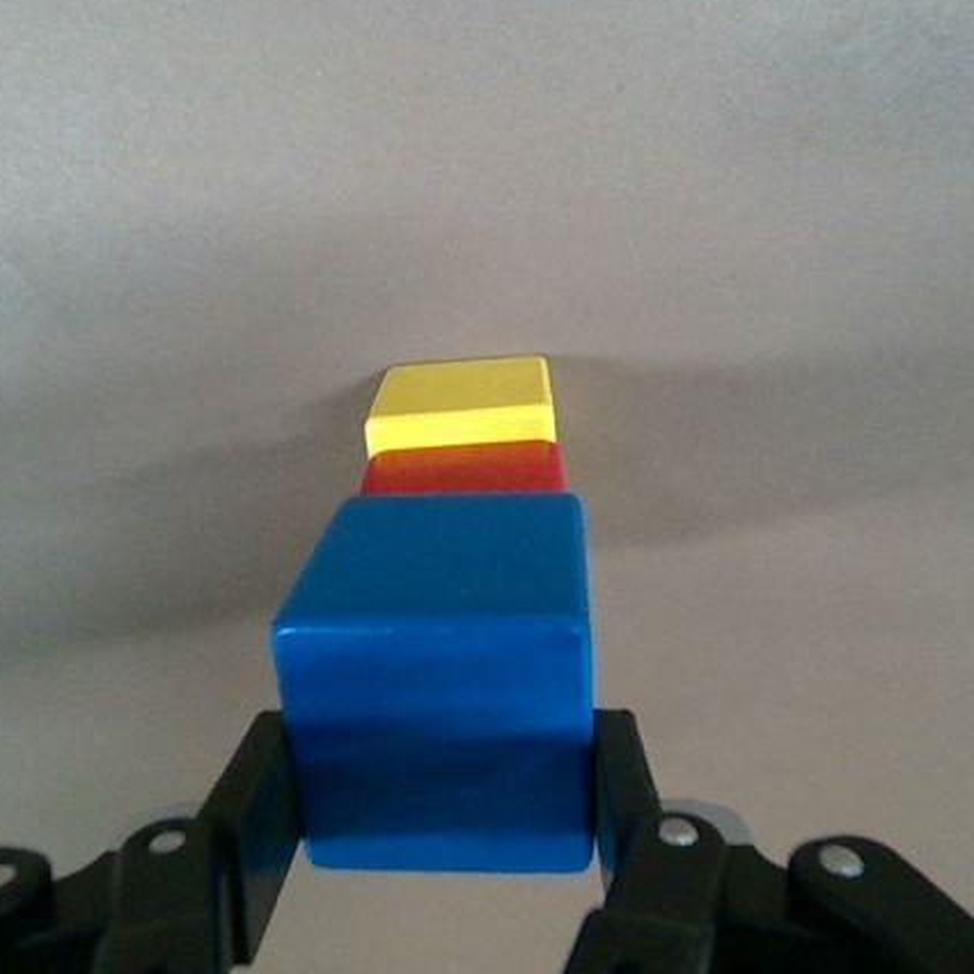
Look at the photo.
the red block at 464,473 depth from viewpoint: 21.6 cm
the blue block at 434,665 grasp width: 4.8 cm
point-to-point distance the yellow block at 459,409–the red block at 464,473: 2.3 cm
